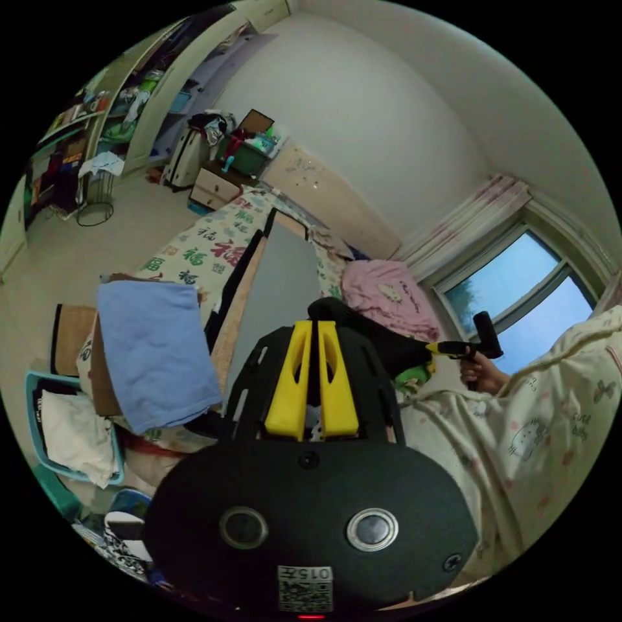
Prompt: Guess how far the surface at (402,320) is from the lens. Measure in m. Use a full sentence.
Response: In camera coordinates, the surface at (402,320) has a depth of 1.41 metres.

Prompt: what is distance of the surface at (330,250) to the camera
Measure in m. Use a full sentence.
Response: The distance between the lens and the surface at (330,250) is 1.96 metres.

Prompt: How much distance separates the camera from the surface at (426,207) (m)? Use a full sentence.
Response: Judging by eye, the surface at (426,207) is 2.13 metres from the camera.

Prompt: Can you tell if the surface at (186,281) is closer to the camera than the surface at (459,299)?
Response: Yep

